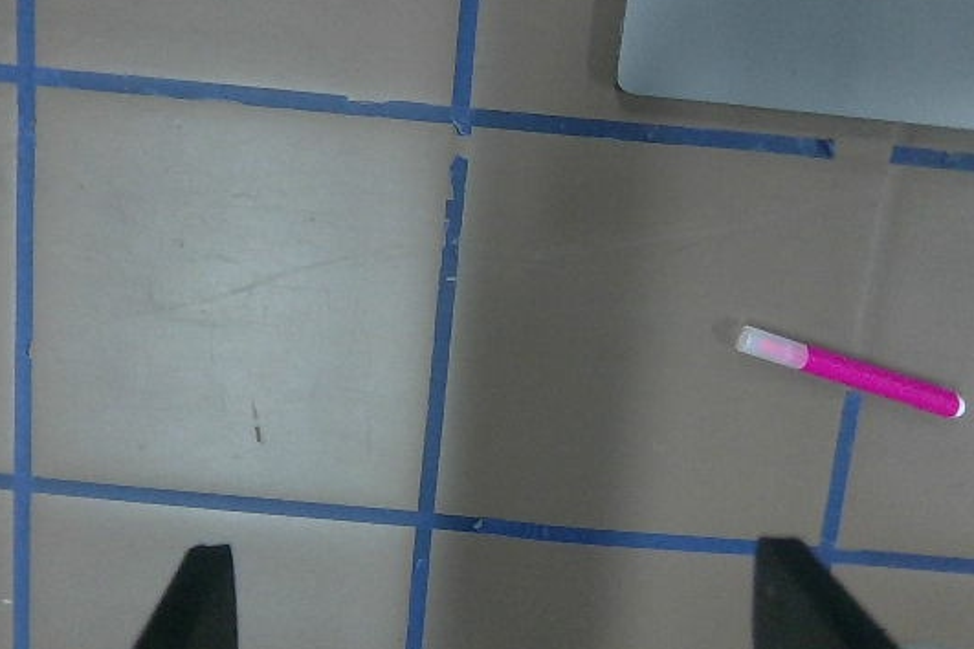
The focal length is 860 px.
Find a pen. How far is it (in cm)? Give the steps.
Pixel: (848, 373)
Endpoints: (740, 336), (965, 408)
Size in pixels = sqrt((965 - 740)^2 + (408 - 336)^2) = 236 px
Physical size: about 14.0 cm
Depth = focal length * physical size / size in pixels = 860 * 14.0 / 236 = 51.0 cm
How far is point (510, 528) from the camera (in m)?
0.518
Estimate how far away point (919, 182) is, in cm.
46.8
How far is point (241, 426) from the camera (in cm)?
50.5
